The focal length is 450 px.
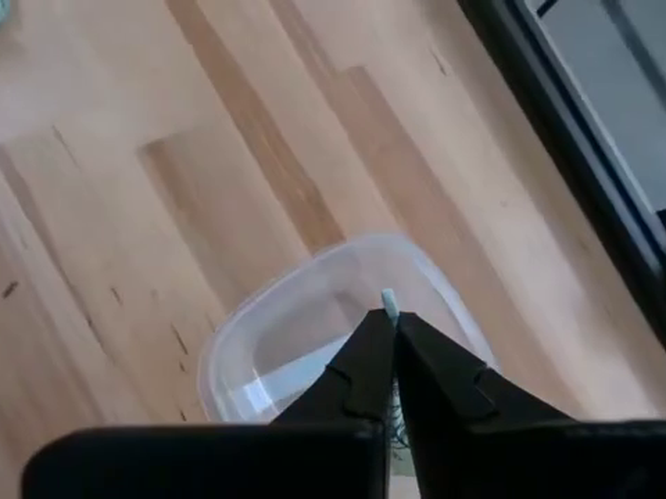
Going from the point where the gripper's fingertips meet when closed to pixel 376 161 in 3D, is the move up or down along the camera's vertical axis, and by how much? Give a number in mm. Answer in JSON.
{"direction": "up", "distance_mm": 61}

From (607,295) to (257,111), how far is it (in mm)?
198

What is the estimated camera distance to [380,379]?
71 millimetres

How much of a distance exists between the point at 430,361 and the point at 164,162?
0.156m

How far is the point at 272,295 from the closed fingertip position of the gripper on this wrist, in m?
0.094

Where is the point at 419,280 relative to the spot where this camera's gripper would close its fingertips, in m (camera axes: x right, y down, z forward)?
(0.024, -0.004, 0.099)

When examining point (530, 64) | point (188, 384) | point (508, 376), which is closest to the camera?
point (188, 384)

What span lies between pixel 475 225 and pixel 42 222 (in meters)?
0.187

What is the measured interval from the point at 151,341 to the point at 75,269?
0.040 meters

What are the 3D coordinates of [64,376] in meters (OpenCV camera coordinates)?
(-0.100, 0.047, 0.171)

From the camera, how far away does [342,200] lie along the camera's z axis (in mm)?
206

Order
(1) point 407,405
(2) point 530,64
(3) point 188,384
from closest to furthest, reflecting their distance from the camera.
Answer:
(1) point 407,405 < (3) point 188,384 < (2) point 530,64

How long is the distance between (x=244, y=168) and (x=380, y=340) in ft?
0.438

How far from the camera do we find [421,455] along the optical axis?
8.0cm

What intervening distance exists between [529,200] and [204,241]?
0.526 feet

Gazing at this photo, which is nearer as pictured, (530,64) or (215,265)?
(215,265)

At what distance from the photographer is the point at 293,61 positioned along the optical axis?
21.4 cm

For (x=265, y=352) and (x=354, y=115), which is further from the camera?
(x=354, y=115)

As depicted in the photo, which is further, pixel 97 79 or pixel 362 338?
pixel 97 79

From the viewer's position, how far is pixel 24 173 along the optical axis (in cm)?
18.1

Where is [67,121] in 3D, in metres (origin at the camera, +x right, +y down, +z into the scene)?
(-0.108, -0.052, 0.188)

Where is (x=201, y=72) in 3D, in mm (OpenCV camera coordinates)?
(-58, -79, 204)

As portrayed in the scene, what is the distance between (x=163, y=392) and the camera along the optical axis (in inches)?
6.97

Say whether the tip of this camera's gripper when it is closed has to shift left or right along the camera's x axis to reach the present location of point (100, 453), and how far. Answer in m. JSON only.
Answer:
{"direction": "left", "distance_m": 0.035}

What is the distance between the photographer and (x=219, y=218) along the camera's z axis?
0.635ft

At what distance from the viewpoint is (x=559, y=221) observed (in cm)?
22.8

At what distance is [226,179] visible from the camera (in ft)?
0.647
